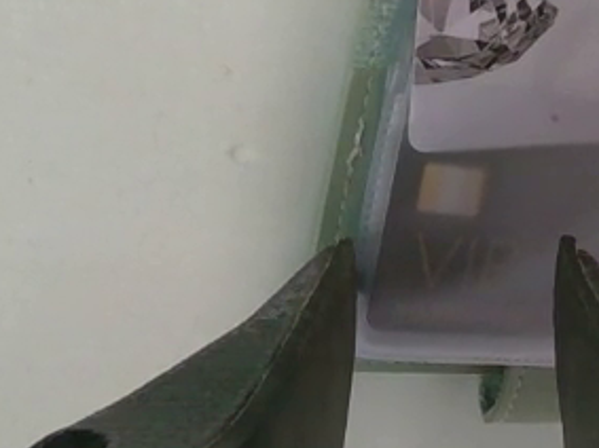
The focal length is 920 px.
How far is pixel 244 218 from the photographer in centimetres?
15.7

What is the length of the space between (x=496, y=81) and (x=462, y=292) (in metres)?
0.038

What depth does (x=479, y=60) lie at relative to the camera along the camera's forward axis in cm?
13.7

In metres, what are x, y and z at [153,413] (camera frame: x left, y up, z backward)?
(0.012, -0.017, -0.085)

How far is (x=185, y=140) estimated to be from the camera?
0.148m

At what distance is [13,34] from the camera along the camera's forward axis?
0.136 m

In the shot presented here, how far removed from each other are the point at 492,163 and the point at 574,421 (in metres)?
0.049

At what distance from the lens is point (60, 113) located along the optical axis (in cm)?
14.3

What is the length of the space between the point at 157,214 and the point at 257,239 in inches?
0.67

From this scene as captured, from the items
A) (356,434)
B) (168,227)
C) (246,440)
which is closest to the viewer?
(246,440)

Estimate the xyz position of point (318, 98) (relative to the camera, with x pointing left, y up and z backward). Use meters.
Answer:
(-0.003, 0.020, -0.148)

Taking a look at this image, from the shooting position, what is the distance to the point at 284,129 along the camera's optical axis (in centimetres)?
15.0

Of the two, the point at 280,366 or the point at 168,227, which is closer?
the point at 280,366

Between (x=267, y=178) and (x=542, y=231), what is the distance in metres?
0.048

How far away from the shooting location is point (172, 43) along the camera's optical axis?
0.140 metres

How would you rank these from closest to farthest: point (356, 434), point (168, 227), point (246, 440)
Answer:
1. point (246, 440)
2. point (168, 227)
3. point (356, 434)

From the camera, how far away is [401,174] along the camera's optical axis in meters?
0.147

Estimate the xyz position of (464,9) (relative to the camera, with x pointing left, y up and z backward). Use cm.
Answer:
(-2.4, 3.2, -13.2)

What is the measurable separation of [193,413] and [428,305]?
0.079 m

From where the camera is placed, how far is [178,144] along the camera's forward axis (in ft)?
0.487

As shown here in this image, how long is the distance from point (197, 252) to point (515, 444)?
0.086m

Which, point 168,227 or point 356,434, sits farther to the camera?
point 356,434

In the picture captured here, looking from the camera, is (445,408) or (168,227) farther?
(445,408)
